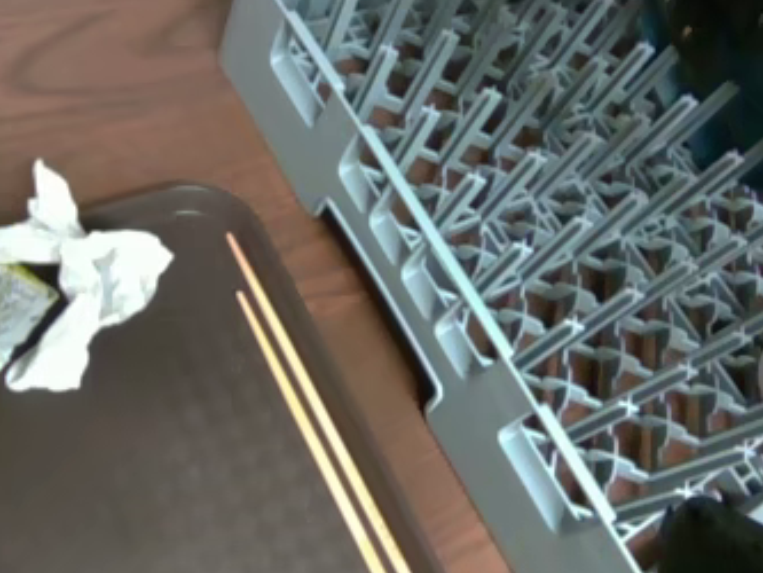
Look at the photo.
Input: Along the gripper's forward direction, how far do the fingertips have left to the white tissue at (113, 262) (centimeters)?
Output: Ignoring sideways offset, the white tissue at (113, 262) is ahead of the fingertips along the gripper's pointing direction by 28.7 cm.
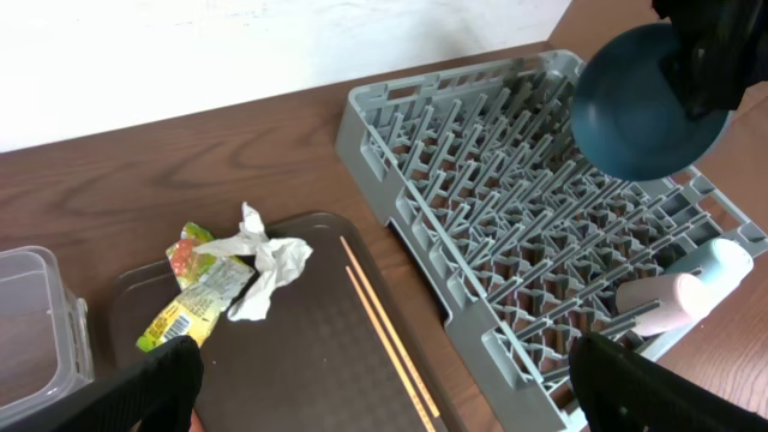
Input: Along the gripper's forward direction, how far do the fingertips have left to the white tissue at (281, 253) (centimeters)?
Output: Ignoring sideways offset, the white tissue at (281, 253) is ahead of the fingertips along the gripper's pointing direction by 28.1 cm.
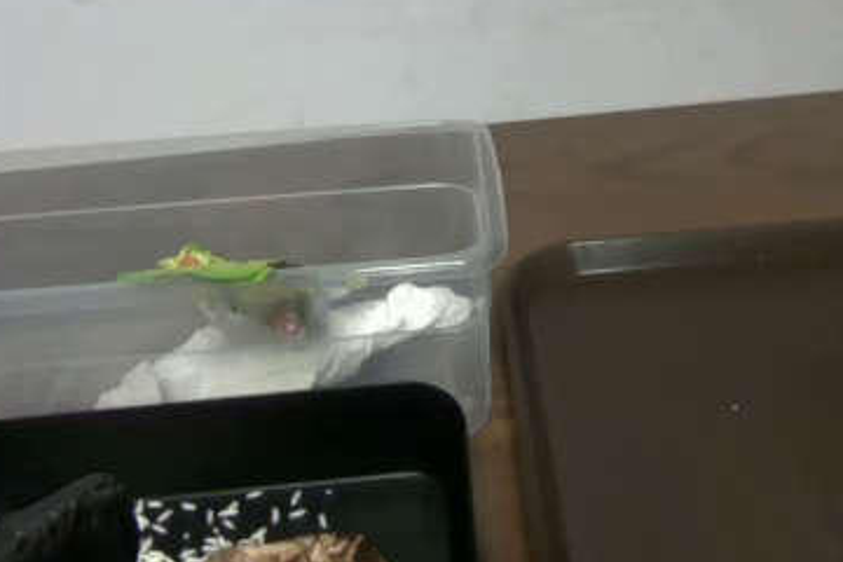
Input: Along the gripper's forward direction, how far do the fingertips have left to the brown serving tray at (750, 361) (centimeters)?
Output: Ignoring sideways offset, the brown serving tray at (750, 361) is ahead of the fingertips along the gripper's pointing direction by 22.6 cm.
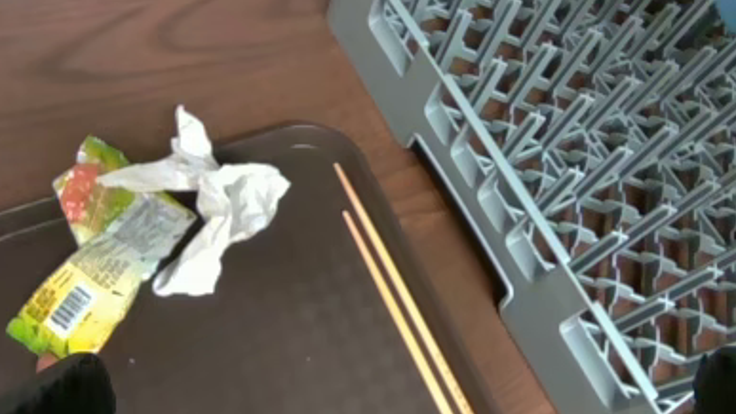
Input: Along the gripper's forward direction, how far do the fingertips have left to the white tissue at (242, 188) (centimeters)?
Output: Ignoring sideways offset, the white tissue at (242, 188) is ahead of the fingertips along the gripper's pointing direction by 28.3 cm.
